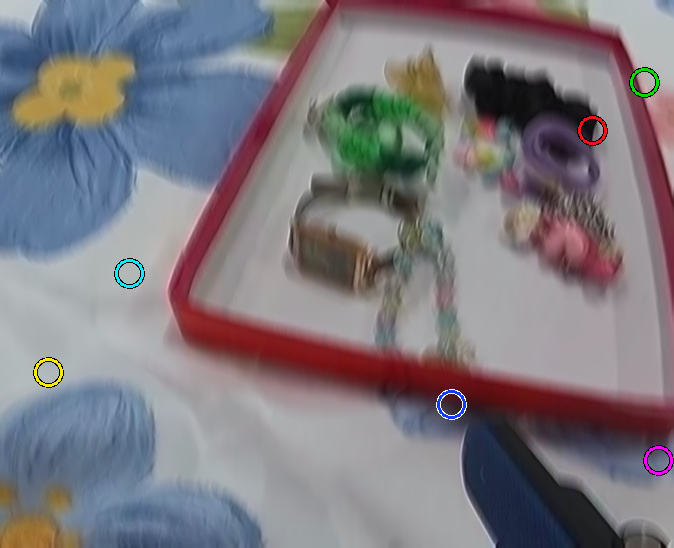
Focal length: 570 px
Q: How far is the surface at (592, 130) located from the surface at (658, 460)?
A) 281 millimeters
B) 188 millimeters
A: B
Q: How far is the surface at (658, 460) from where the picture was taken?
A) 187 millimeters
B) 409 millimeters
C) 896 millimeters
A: A
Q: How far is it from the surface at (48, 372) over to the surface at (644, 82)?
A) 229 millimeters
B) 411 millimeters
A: B
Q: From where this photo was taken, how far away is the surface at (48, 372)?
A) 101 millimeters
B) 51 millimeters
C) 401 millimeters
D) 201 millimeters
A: D
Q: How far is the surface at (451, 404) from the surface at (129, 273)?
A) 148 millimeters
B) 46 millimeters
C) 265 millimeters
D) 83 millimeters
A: A
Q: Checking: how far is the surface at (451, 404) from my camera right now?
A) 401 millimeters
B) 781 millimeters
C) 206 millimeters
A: C
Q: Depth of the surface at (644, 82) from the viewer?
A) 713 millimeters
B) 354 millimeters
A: B
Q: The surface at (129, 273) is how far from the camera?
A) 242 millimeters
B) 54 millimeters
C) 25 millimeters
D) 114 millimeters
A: A
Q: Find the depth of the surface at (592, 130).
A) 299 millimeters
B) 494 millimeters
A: A
